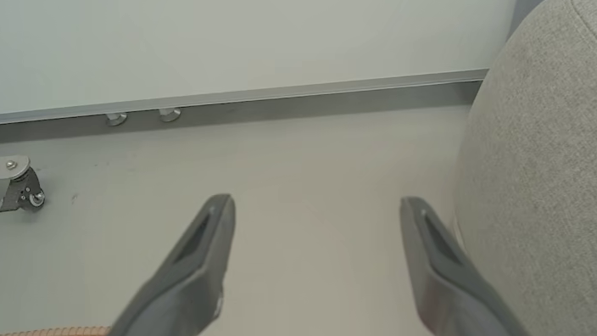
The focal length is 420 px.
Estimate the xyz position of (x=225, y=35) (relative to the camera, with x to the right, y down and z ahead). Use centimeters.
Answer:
(-10.0, -18.4, 58.0)

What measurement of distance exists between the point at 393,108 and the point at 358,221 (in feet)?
0.759

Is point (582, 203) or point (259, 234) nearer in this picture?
point (582, 203)

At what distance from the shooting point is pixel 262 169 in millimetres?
637

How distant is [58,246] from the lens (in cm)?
59.0

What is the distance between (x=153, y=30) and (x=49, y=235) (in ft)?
1.094

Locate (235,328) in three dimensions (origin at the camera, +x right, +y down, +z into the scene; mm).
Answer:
(-72, 185, 475)

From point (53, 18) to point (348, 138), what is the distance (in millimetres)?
452

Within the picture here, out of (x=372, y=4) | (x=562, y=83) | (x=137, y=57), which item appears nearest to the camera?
(x=562, y=83)

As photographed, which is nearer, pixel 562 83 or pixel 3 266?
pixel 562 83

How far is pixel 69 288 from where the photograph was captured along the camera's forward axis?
0.540 metres

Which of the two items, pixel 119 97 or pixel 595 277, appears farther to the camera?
pixel 119 97

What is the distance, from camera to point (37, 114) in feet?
2.281

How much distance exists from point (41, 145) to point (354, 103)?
0.566 meters

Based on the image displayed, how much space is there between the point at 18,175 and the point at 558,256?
26.26 inches

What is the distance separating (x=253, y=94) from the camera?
65.5cm

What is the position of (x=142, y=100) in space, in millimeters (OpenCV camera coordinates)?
(-249, -108, 668)

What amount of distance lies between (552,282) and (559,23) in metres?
0.160

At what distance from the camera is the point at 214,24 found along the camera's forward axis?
1.866 ft

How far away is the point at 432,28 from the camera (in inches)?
22.28

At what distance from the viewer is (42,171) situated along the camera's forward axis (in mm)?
702

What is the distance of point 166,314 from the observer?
7.5cm

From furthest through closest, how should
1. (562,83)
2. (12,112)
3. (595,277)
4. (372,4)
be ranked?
(12,112), (372,4), (562,83), (595,277)
